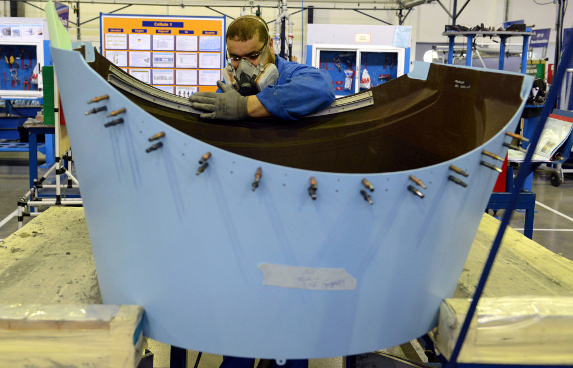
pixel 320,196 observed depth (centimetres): 178
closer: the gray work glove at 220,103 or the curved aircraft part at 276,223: curved aircraft part
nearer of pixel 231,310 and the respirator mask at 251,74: pixel 231,310
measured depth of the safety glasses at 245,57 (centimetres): 253
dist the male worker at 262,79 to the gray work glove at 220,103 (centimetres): 19
